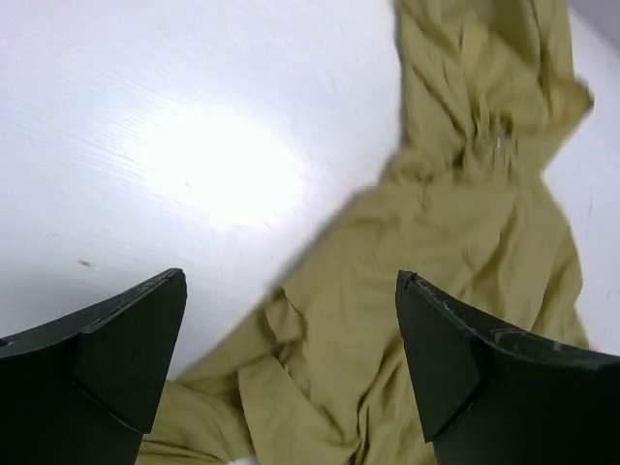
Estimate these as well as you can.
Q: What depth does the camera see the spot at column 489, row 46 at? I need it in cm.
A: 42.3
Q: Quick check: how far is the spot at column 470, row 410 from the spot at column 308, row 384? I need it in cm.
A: 27.5
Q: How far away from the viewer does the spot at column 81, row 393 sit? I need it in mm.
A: 81
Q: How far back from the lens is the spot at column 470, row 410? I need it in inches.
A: 3.3
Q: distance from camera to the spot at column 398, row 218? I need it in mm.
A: 337
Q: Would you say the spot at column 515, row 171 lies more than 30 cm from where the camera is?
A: yes
